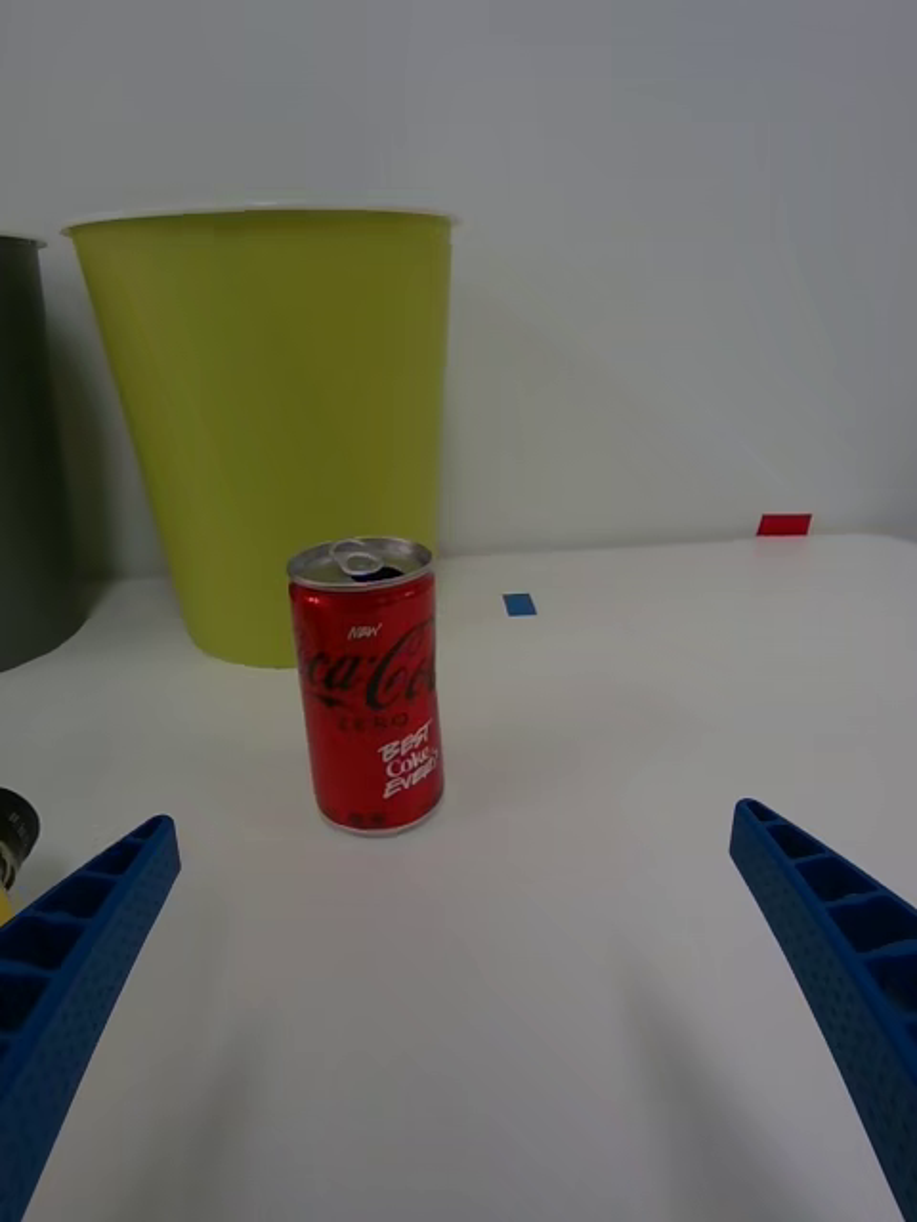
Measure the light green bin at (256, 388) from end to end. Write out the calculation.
Physical size ≈ 23.0 cm
Edges: (258, 209), (258, 665)
Apparent size = 665 - 209 = 456 px
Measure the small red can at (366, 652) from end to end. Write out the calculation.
Physical size ≈ 11.2 cm
Edges: (358, 538), (381, 833)
Apparent size = √((381 - 358)² + (833 - 538)²) = 296 px
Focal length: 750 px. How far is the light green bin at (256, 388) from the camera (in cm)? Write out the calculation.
Depth = focal length · physical size / apparent size = 750 · 23.0 / 456 = 37.8 cm
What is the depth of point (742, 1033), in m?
0.207
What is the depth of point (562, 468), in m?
0.579
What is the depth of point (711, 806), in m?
0.298
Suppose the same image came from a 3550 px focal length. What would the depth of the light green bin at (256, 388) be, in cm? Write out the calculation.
Depth = focal length · physical size / apparent size = 3550 · 23.0 / 456 = 179.1 cm
